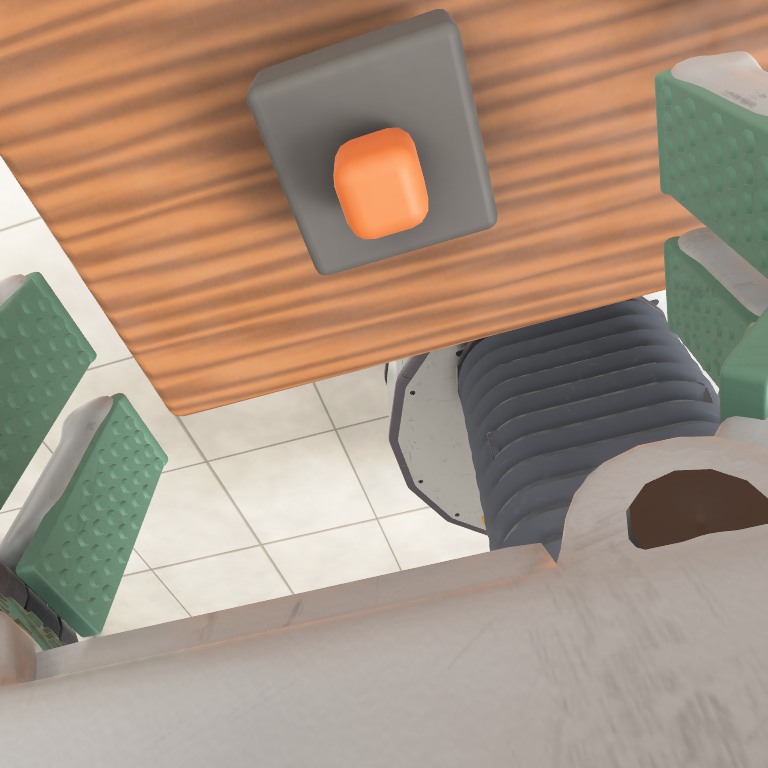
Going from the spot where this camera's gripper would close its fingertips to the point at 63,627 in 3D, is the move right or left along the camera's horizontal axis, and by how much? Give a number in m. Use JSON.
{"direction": "left", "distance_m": 0.052}

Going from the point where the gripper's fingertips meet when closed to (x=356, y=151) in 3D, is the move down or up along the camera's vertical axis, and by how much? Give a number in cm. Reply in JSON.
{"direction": "up", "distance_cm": 6.3}

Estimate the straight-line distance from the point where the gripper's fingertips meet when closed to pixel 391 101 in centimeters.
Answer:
13.8

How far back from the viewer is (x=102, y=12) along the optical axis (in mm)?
262

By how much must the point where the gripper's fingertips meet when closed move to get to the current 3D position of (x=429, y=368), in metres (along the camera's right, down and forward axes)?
(0.072, -0.007, 0.856)

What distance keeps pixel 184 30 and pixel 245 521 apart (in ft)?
4.603

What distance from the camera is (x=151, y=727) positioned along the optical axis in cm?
3.7

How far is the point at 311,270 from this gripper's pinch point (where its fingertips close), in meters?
0.213

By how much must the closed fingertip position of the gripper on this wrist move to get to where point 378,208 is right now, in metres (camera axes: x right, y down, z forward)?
(0.001, -0.043, 0.095)

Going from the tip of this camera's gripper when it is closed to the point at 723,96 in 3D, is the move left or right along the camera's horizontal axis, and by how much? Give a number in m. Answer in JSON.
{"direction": "right", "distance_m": 0.049}

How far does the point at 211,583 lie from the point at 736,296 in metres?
1.764

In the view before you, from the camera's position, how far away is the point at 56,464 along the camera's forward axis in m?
0.123

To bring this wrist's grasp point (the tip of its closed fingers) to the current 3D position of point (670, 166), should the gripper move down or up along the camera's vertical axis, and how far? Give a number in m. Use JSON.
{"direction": "up", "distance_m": 0.020}

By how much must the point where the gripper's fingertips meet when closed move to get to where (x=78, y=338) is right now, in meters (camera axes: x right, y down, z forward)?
(-0.057, 0.008, 0.000)

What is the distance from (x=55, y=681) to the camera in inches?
1.67

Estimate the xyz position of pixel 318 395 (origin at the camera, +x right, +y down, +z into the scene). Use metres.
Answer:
(-0.134, 0.024, 1.337)

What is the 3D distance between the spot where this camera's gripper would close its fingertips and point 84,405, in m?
0.065

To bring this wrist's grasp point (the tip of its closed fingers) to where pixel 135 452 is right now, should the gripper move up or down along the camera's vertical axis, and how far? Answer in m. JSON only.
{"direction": "down", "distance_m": 0.031}

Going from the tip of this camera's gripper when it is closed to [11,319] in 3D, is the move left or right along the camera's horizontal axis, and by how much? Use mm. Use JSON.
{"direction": "left", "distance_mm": 61}

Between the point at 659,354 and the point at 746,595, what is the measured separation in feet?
2.747
